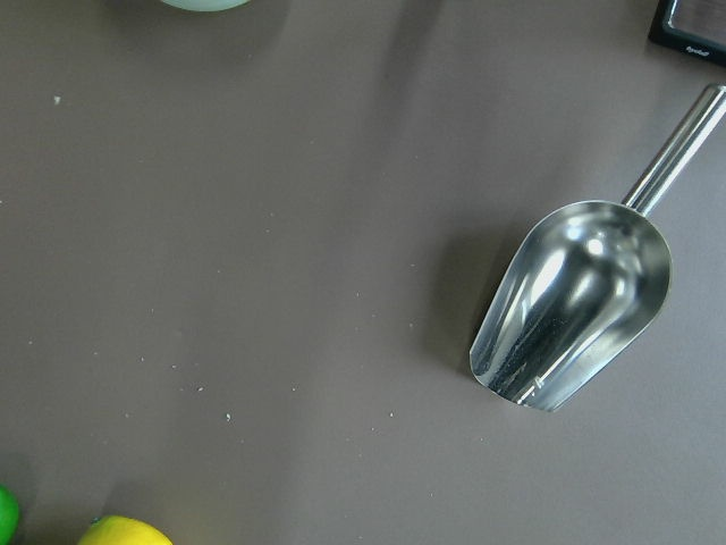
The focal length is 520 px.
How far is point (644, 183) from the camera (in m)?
0.329
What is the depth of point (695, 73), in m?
0.380
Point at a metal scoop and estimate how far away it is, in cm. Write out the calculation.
Pixel: (583, 288)
Edges: (572, 203), (665, 296)
Size in pixels = √((665 − 572)² + (296 − 203)²) = 132 px
Actual size ≈ 8.2 cm
Distance = focal length × actual size / size in pixels = 520 × 8.2 / 132 = 32.3 cm
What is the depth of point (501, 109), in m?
0.376
